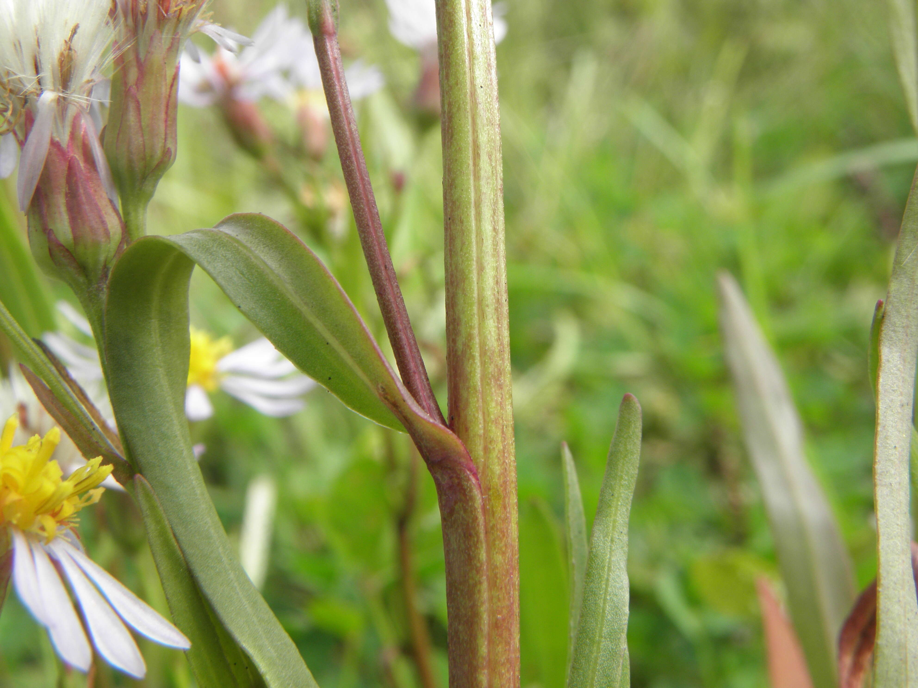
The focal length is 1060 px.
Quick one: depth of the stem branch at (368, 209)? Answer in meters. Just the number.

0.065

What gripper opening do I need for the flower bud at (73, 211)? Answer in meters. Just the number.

0.005

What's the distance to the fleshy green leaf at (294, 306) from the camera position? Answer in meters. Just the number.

0.063

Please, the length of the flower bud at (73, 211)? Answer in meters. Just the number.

0.011

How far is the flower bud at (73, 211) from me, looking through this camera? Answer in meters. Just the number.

0.065

